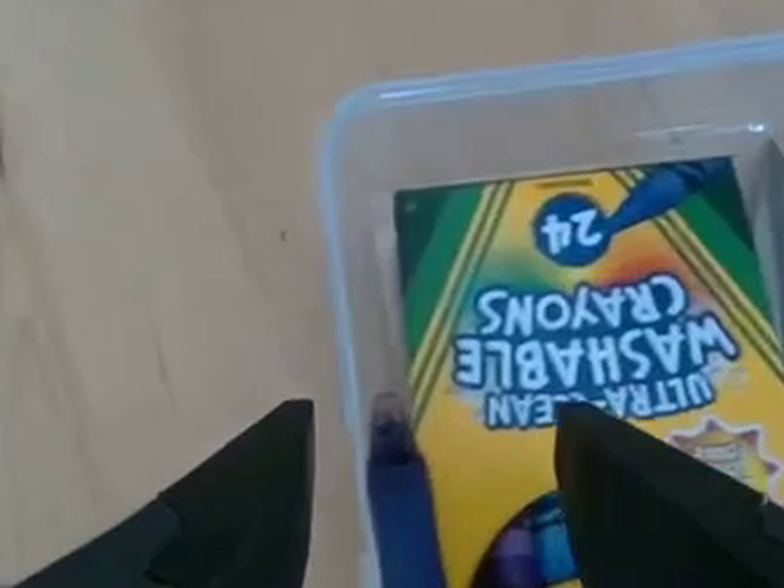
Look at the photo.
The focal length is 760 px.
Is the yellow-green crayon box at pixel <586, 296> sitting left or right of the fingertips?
right

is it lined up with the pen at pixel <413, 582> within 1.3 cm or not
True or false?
false

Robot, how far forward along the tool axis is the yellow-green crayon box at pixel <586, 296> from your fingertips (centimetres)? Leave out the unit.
3.7

